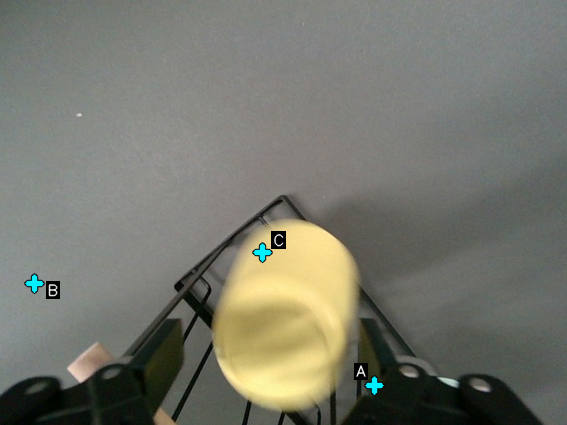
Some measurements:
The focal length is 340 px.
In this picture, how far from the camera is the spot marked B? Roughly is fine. Approximately 340 mm.
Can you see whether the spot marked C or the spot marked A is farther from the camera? The spot marked C, by depth.
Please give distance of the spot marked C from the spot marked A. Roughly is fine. Looks like 99 mm.
